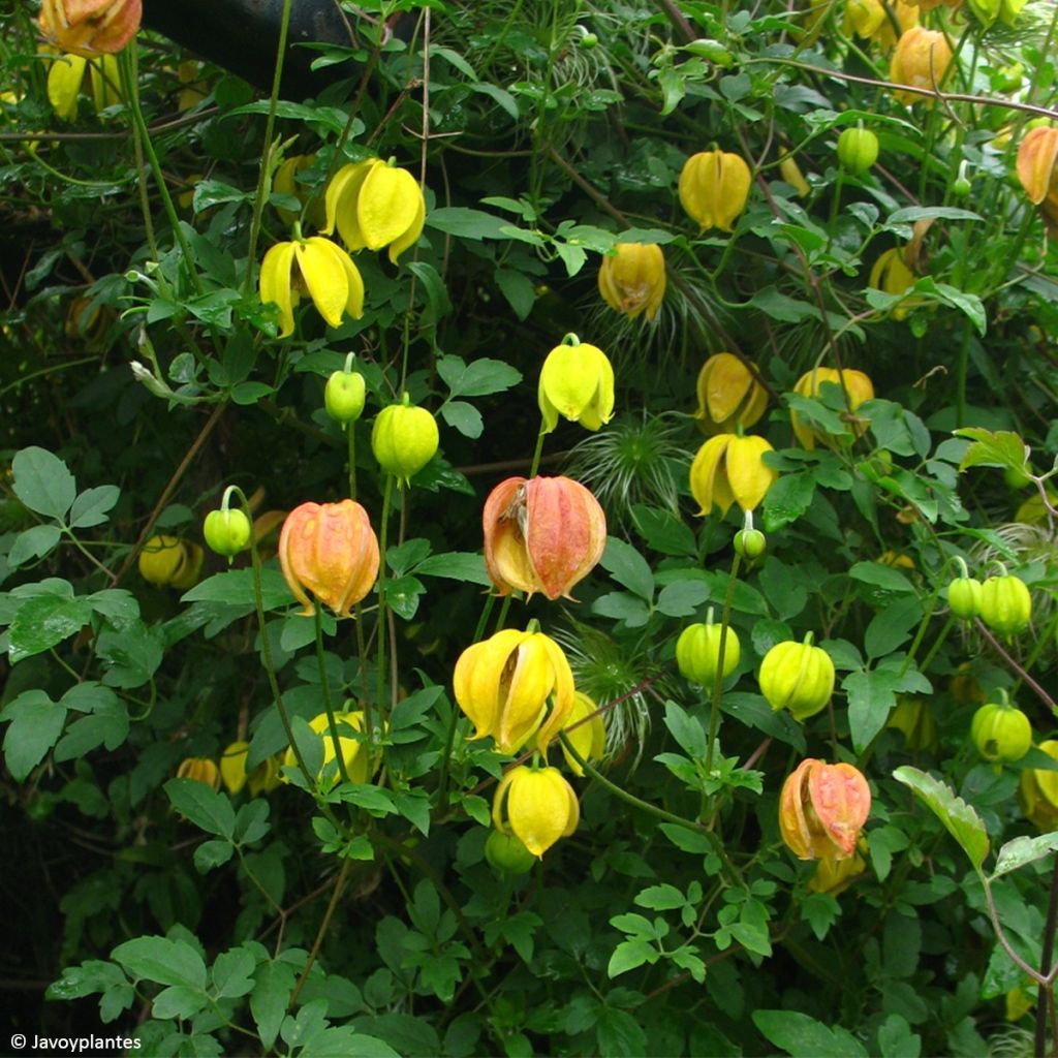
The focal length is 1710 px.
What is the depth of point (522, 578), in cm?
52.5
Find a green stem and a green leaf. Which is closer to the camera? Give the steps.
Green stem: pixel (153, 161), depth ≈ 58.0 cm
Green leaf: pixel (950, 811), depth ≈ 52.4 cm
Compare the depths: 52.4 < 58.0
Closer: green leaf
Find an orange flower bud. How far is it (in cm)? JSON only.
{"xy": [541, 534], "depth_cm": 51.3}
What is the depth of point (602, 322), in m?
0.771
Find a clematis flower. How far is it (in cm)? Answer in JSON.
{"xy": [515, 688], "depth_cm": 51.1}
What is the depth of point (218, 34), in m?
0.653
